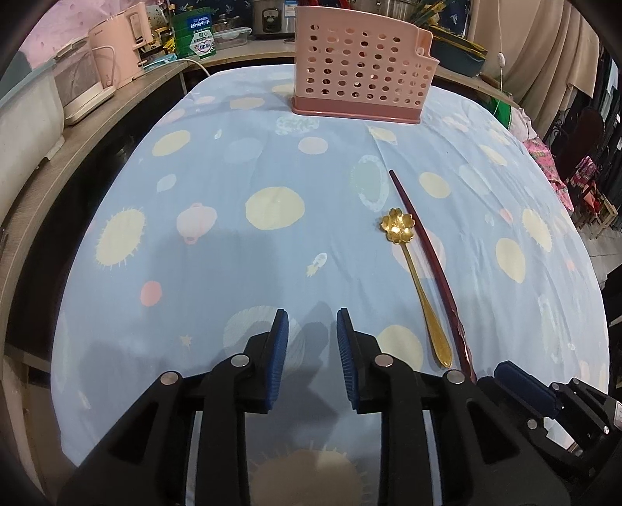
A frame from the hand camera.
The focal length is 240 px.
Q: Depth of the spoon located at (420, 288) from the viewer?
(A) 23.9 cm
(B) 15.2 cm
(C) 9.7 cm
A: B
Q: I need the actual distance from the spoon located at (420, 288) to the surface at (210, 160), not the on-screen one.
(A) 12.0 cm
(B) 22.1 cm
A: B
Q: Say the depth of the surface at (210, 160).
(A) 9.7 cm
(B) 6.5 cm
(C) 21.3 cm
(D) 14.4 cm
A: C
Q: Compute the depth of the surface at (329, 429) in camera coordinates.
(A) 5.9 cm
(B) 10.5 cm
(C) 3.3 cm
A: B
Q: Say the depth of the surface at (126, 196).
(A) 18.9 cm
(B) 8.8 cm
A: A
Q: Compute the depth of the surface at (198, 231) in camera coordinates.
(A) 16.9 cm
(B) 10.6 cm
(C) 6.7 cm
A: A
